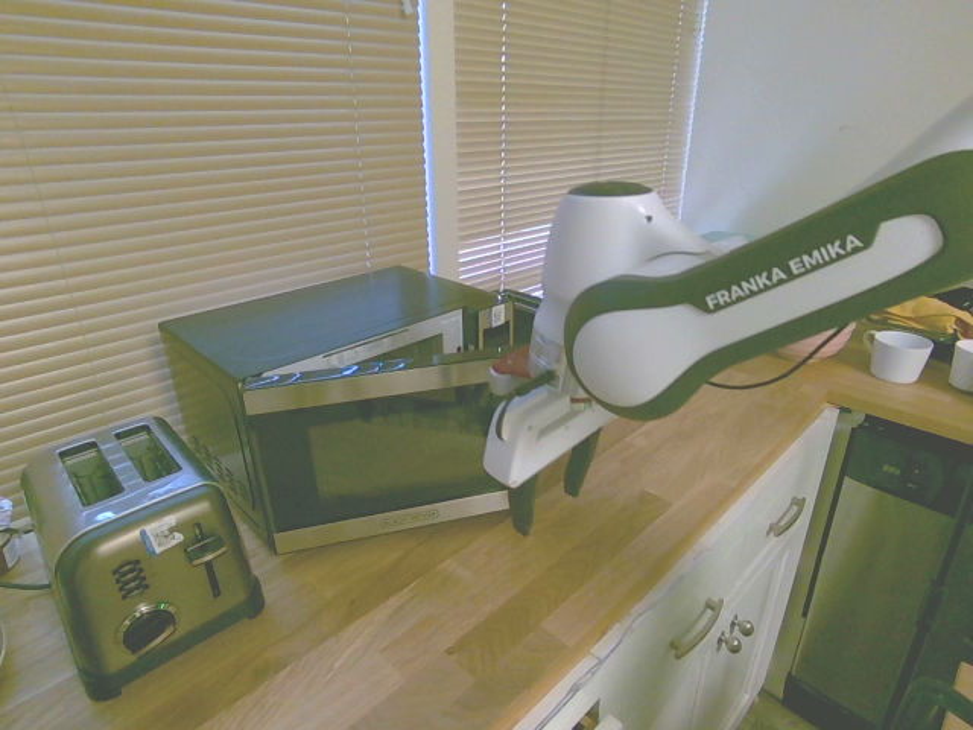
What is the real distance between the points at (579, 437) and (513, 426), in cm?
11.2
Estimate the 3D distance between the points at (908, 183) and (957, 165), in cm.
2.0
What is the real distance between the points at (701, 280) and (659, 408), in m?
0.087
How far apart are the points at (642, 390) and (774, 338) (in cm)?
8.3
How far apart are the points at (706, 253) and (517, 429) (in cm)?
20.4
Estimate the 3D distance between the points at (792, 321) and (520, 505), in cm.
33.9
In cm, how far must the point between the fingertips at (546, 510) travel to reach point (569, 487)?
4.1
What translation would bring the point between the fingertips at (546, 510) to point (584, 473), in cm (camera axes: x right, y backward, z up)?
4.3, -0.8, 3.8
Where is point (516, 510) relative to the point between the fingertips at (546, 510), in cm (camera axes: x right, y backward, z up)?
-3.5, 4.8, 1.2
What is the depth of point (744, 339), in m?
0.348
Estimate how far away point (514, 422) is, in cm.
51.1
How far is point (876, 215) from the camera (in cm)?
30.0
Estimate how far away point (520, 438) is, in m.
0.510
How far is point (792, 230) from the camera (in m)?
0.325
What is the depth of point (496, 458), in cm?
52.9
